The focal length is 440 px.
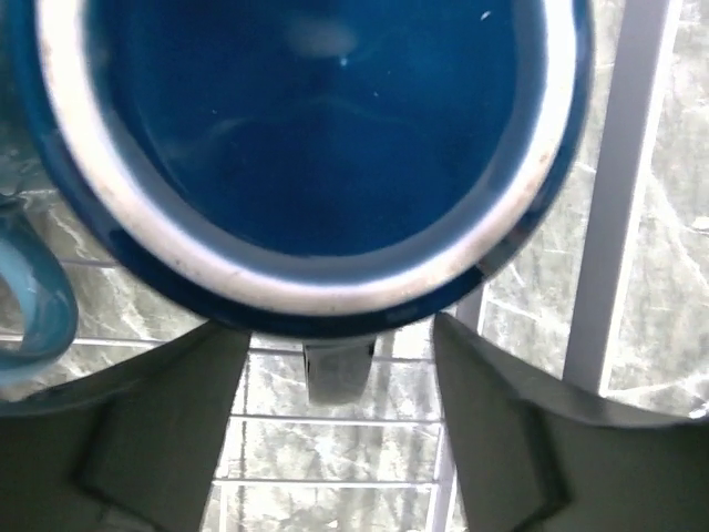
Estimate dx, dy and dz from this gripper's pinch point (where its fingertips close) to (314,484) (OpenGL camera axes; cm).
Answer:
(-1.4, -9.0, -6.6)

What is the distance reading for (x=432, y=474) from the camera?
22.5cm

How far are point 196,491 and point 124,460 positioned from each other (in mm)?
41

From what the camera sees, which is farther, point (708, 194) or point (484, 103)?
point (708, 194)

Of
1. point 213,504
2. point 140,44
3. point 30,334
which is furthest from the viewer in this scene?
point 213,504

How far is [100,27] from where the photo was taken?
0.052 m

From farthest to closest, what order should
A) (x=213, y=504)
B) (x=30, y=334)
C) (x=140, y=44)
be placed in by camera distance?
(x=213, y=504) > (x=30, y=334) > (x=140, y=44)

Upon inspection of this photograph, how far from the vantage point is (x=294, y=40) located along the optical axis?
0.061 m

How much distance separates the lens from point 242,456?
207 millimetres

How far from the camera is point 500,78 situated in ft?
0.198

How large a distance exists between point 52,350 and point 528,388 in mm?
109

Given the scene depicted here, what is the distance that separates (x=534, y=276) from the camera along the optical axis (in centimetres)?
21.2

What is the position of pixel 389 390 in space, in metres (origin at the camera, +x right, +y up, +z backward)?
(0.018, -0.059, -0.211)

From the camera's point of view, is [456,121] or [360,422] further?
[360,422]

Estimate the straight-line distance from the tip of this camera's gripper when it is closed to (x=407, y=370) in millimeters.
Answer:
77

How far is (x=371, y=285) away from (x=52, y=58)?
48 millimetres

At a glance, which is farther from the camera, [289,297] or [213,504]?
[213,504]

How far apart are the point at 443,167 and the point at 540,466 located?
0.046 m

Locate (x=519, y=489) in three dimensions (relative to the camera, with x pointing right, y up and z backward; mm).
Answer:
(27, -36, -70)

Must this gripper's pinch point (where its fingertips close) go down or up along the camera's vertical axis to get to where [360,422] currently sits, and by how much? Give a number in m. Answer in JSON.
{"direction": "down", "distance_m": 0.058}

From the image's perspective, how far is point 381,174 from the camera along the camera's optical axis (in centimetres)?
6.5

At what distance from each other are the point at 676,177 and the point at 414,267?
0.717 feet

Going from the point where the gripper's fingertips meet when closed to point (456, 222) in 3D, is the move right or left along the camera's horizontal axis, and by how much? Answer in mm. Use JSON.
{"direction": "right", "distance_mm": 21}

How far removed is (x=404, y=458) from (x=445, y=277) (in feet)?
0.603

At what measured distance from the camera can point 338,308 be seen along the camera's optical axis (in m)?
0.061

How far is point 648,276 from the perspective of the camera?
22.2 centimetres

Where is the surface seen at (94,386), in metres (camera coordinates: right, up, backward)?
(-0.048, -0.022, -0.080)
